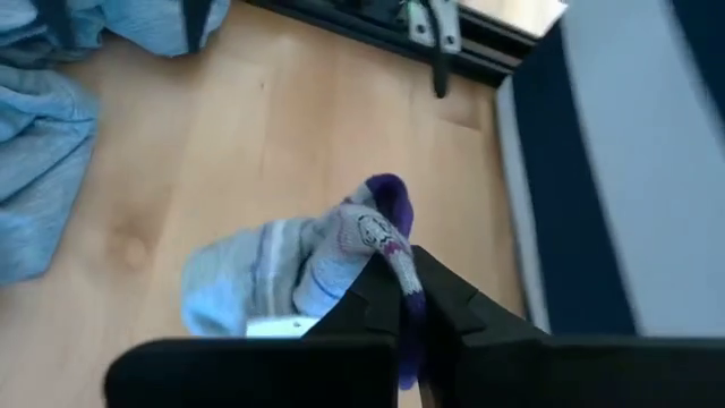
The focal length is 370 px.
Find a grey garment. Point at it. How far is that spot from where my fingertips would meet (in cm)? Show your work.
Where the fingertips would meet: pixel (397, 267), depth ≈ 10.9 cm
Grey garment: pixel (49, 111), depth ≈ 19.1 cm
Ahead = object depth - fingertip depth = 19.1 - 10.9 = 8.2 cm
Right of the fingertips ≈ -17.4 cm
Down from the fingertips ≈ -6.7 cm
Straight-line distance = √(ahead² + right² + down²) = √(8.2² + (-17.4)² + (-6.7)²) = 20.4 cm
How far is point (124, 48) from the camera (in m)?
0.252
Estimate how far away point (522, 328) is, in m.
0.061
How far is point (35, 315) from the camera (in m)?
0.182
